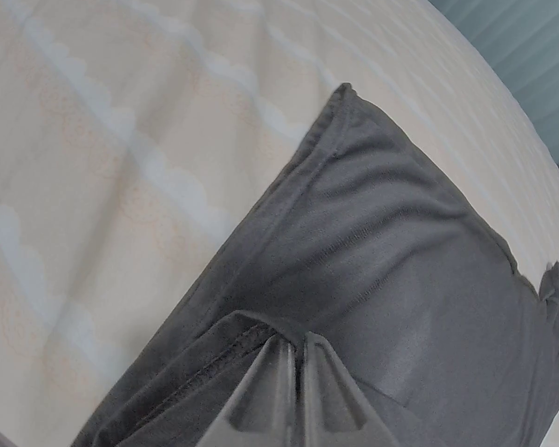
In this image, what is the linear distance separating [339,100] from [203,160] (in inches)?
4.37

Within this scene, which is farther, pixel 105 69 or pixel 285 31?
pixel 285 31

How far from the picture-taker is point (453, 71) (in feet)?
1.119

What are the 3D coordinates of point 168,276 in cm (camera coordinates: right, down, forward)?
(-4.8, 2.3, 10.0)

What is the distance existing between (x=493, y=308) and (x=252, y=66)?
0.950 feet

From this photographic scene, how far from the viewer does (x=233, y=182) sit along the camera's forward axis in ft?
0.399

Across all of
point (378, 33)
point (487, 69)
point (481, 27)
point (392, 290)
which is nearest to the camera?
point (392, 290)

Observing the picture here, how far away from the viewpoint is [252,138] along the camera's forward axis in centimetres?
13.3

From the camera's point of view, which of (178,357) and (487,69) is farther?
(487,69)

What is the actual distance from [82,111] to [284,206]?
12.2 centimetres

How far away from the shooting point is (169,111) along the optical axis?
0.392 feet

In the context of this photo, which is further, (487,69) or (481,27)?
(481,27)

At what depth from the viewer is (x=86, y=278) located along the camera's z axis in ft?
0.284

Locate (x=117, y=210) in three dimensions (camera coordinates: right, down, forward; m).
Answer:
(-0.073, -0.005, 0.098)

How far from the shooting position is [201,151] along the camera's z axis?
4.74 inches

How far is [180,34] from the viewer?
13.6 centimetres

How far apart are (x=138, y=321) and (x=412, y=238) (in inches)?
6.44

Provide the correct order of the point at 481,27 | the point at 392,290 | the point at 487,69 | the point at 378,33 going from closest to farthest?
the point at 392,290 < the point at 378,33 < the point at 487,69 < the point at 481,27

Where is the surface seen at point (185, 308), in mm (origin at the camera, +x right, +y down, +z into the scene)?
(-40, 36, 96)

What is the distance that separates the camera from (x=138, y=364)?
0.082 m

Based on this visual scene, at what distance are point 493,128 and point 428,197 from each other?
35.7 cm

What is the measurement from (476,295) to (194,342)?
21.6 cm

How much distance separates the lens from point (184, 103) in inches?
4.89
